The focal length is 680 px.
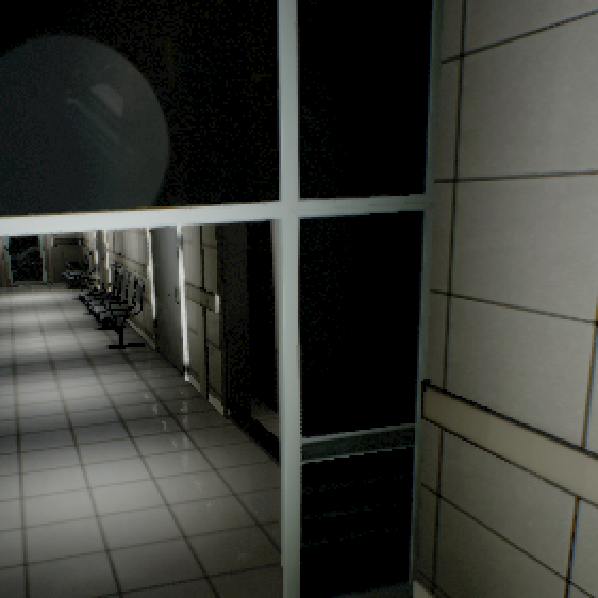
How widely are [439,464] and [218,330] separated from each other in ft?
11.9

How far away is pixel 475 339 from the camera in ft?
10.1

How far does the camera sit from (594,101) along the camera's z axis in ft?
8.15

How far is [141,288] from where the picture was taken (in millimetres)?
9878

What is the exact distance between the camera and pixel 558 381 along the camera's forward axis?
265cm

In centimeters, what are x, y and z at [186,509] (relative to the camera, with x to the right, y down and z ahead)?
(-80, 148, 452)

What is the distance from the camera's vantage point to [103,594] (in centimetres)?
346

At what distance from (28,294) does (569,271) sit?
1515cm

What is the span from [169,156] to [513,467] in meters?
1.88

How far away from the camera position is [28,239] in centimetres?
1752

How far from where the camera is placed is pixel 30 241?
57.6ft

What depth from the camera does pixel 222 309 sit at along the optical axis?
6346mm

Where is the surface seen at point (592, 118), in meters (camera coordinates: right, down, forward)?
(0.91, -0.56, 2.49)

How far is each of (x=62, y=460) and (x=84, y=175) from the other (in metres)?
3.46

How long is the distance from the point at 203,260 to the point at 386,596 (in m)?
4.16

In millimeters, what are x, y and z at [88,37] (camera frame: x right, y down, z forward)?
(-820, -975, 2628)

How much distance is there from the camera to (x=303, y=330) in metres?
3.15

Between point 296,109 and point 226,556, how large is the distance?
2.54m
